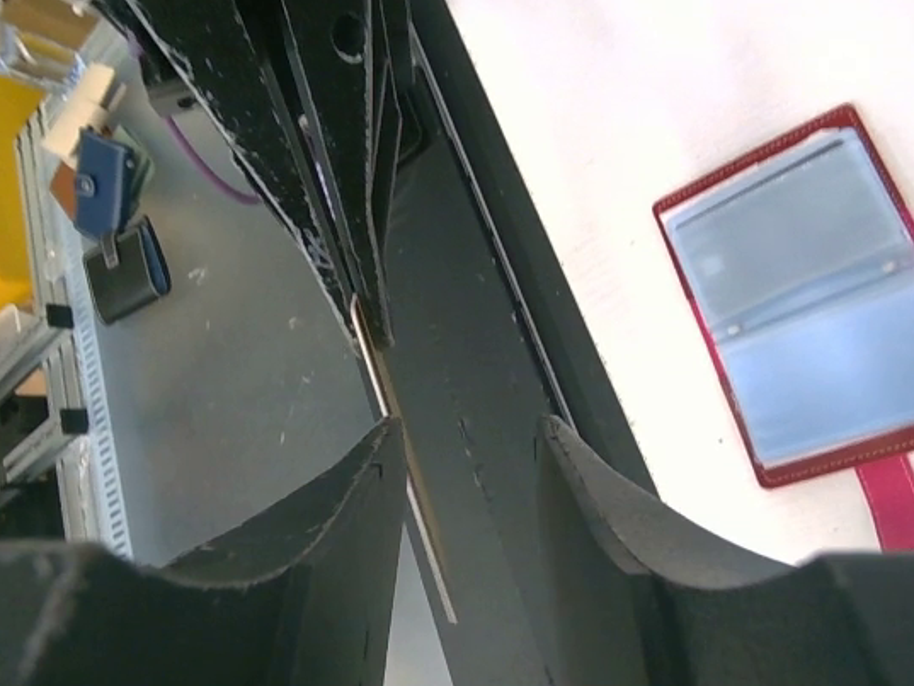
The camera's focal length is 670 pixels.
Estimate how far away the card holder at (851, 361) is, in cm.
31.4
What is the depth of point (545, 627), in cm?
37.1
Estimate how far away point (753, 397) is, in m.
0.315
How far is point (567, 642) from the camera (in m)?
0.105
